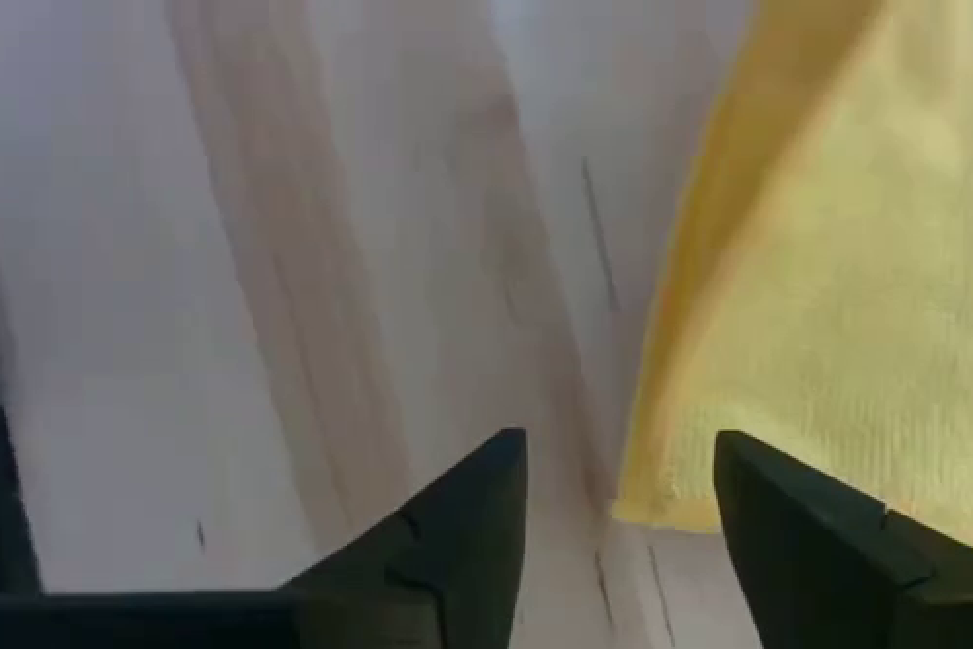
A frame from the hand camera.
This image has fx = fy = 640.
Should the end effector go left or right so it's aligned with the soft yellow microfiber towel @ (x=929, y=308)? Looks like right.
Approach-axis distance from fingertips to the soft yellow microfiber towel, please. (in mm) The soft yellow microfiber towel is 32 mm ahead.
